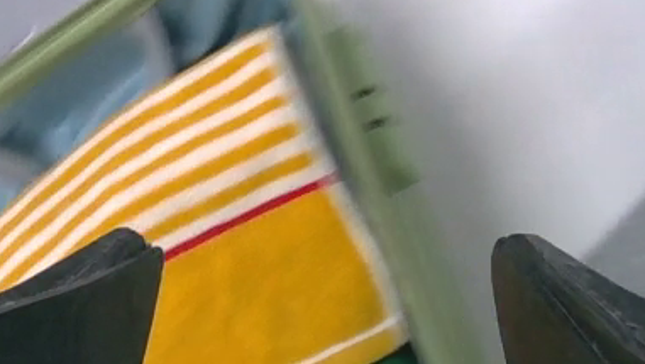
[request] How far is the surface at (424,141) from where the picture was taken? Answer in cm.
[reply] The camera is 42.5cm from the surface at (424,141).
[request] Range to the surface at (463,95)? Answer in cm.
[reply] 42.0cm from the camera.
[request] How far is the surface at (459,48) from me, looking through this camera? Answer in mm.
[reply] Around 428mm.
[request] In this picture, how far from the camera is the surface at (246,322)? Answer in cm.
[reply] The camera is 35.9cm from the surface at (246,322).
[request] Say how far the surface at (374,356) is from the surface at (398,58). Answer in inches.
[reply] I'd say 7.2in.
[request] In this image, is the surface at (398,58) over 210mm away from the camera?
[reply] Yes
